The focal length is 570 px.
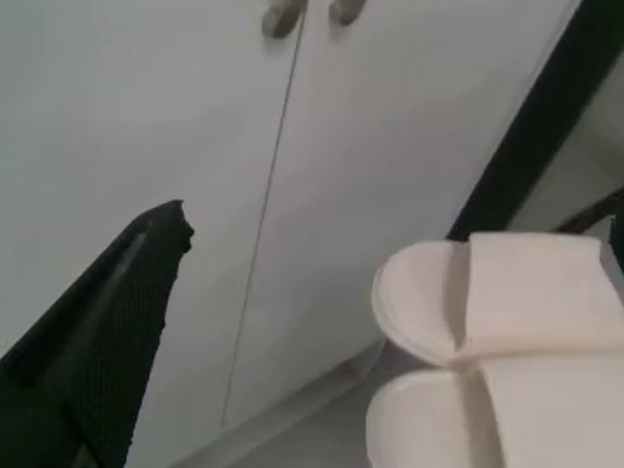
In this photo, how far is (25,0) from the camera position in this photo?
9.46 inches

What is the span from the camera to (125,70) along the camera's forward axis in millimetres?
288

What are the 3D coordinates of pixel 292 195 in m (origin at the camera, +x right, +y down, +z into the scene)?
(-0.015, -0.030, 0.441)

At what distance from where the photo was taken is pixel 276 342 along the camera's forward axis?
564 mm

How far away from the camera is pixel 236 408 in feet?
1.980

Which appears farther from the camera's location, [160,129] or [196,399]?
[196,399]

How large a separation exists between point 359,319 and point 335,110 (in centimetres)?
32.9

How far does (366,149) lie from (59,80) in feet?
0.868

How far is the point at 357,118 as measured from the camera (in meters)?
0.442

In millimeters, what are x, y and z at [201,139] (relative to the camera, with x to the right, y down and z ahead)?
(-66, -57, 347)

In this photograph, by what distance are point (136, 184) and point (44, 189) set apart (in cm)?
5.2

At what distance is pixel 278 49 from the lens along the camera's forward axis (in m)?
0.351

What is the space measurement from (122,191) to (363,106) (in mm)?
198

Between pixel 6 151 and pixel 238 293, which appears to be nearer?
pixel 6 151

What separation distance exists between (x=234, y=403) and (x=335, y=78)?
35.9 cm

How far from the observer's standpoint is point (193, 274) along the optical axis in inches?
16.15

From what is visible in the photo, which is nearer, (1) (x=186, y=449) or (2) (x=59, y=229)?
(2) (x=59, y=229)

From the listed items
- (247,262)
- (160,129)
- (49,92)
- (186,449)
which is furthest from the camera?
(186,449)

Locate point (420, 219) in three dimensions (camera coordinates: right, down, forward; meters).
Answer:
(0.122, -0.016, 0.628)

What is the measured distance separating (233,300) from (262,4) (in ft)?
0.775

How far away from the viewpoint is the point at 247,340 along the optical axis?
522 mm

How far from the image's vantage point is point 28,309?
325mm

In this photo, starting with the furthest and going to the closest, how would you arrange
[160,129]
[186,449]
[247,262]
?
[186,449] > [247,262] > [160,129]
